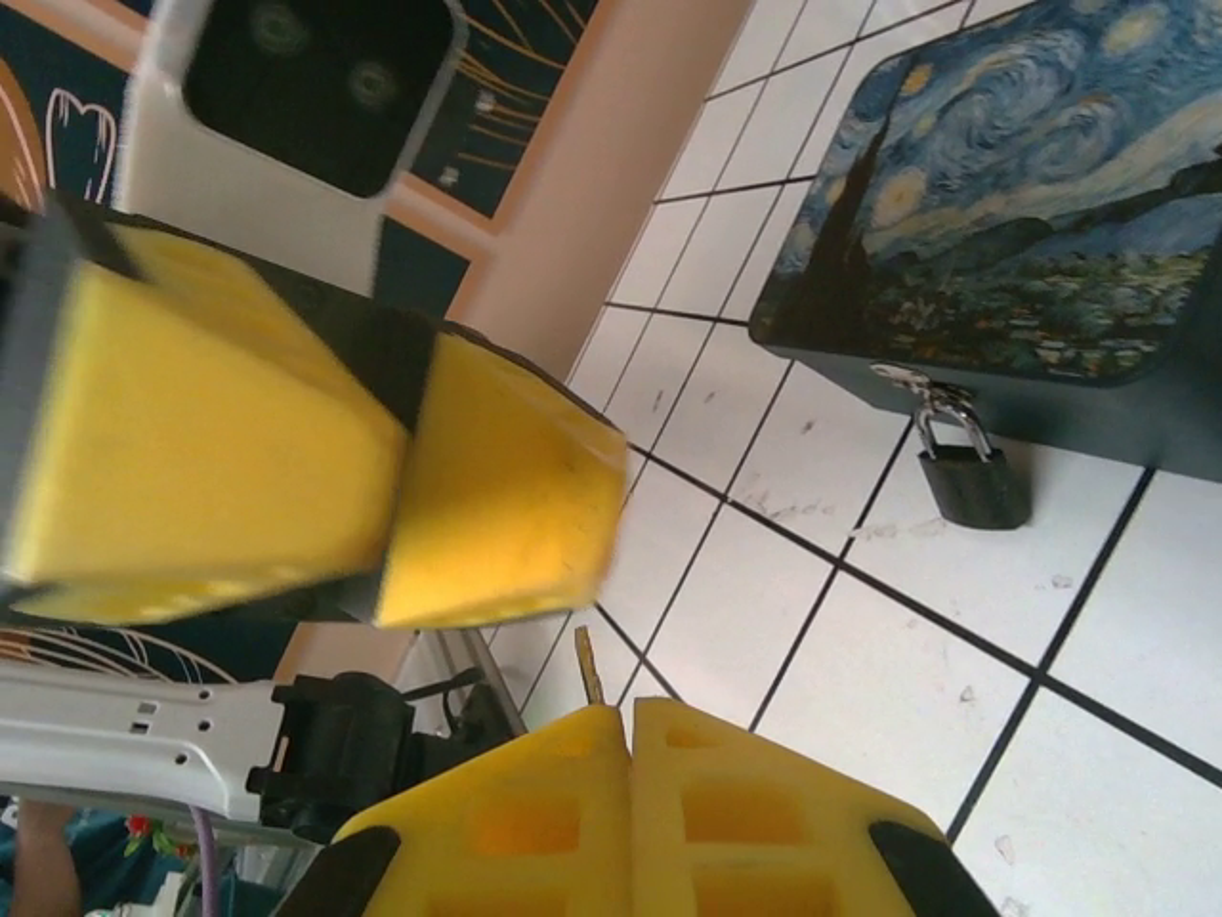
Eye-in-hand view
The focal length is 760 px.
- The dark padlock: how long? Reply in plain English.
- Probably 5.1 centimeters.
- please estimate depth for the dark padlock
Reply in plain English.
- Estimated at 25.6 centimeters.
